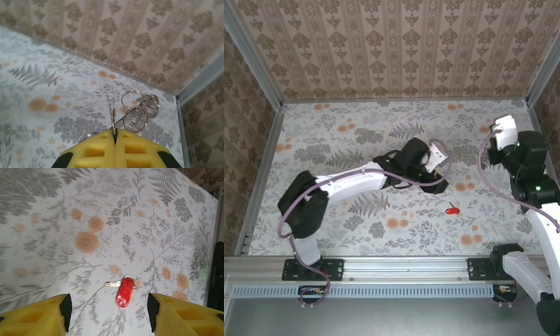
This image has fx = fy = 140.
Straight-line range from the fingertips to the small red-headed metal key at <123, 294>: fifteen centimetres.
